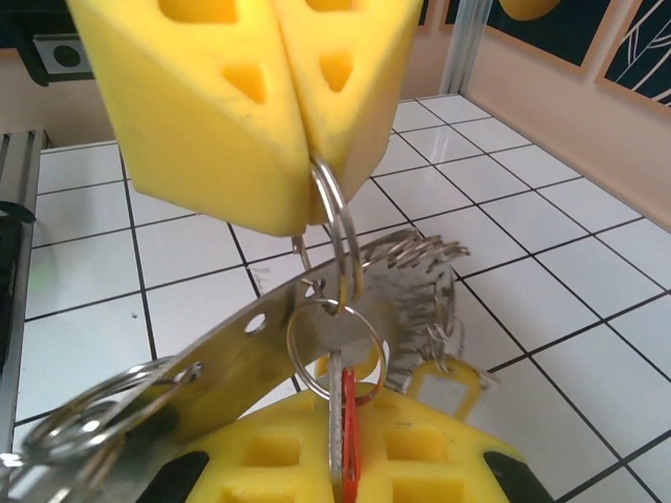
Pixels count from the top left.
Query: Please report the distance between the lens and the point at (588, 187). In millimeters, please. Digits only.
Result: 579
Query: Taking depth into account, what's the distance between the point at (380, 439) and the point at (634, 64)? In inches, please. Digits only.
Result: 26.8
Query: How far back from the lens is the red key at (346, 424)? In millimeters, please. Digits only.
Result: 67
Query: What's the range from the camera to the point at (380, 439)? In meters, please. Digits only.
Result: 0.068
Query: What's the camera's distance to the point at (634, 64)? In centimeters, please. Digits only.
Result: 54.5
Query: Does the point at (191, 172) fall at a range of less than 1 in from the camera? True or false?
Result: False
